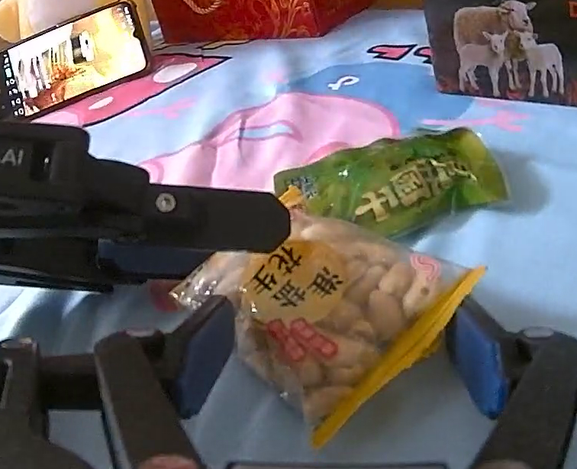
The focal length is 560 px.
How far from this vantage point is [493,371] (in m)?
0.09

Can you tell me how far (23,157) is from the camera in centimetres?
11.7

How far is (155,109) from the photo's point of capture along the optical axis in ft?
1.28

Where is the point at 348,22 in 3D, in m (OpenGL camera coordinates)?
(0.049, 0.177, -0.455)

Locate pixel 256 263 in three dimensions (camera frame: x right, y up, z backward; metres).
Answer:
(-0.010, -0.008, -0.168)

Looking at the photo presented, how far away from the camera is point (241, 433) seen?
5.97 inches

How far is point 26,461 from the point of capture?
58mm

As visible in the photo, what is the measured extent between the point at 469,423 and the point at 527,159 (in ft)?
0.42

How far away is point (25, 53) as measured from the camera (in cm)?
46.4

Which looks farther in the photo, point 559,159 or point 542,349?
point 559,159

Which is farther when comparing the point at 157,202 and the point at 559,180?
the point at 559,180

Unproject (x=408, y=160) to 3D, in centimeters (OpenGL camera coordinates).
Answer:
(4.6, 2.8, -21.3)

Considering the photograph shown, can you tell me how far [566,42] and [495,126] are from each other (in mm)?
53

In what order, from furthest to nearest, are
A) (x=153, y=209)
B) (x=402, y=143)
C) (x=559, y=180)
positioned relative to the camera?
1. (x=402, y=143)
2. (x=559, y=180)
3. (x=153, y=209)

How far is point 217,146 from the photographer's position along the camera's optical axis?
1.008 ft

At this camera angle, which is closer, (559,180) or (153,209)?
(153,209)

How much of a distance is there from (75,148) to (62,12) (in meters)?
0.42

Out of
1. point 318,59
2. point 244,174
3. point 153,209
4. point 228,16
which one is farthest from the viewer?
point 228,16

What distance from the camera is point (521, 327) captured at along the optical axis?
0.15m

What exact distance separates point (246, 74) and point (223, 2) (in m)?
0.14

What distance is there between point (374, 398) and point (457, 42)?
199 millimetres

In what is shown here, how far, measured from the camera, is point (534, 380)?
0.08 metres

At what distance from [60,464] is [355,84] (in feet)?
1.00
